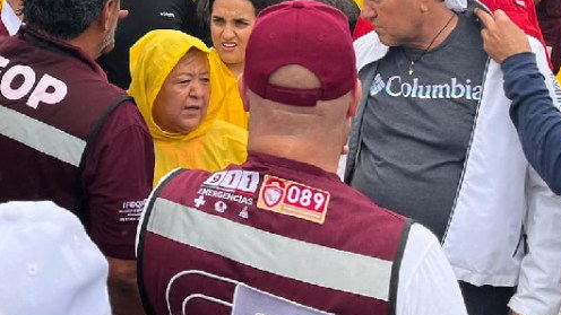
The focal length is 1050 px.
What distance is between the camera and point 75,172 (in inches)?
107

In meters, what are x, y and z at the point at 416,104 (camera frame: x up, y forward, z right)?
(0.16, 3.16, 0.41)

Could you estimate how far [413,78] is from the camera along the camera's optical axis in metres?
3.18

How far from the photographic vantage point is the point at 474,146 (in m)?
3.09

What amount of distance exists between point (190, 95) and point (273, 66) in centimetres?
133

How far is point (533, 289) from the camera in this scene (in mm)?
3098

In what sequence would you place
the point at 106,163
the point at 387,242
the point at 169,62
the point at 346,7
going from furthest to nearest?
the point at 346,7, the point at 169,62, the point at 106,163, the point at 387,242

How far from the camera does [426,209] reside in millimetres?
3109

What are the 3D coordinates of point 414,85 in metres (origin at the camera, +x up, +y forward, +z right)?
(0.22, 3.17, 0.40)

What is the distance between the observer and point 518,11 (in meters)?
4.69

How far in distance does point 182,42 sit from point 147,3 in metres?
1.59

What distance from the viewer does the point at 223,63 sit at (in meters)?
4.10

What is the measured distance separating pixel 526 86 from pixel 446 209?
1.41 ft

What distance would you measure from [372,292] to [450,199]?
120 cm

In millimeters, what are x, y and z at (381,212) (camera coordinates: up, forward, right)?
(-105, 2046, 193)

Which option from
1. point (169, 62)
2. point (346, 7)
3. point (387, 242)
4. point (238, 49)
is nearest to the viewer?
point (387, 242)

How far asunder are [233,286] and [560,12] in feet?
14.8

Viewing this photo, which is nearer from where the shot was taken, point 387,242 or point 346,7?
point 387,242

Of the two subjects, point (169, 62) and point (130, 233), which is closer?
point (130, 233)

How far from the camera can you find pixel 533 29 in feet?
14.9

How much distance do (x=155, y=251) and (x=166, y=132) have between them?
1.36 m

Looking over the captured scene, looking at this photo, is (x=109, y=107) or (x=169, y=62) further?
(x=169, y=62)

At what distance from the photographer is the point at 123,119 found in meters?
2.73
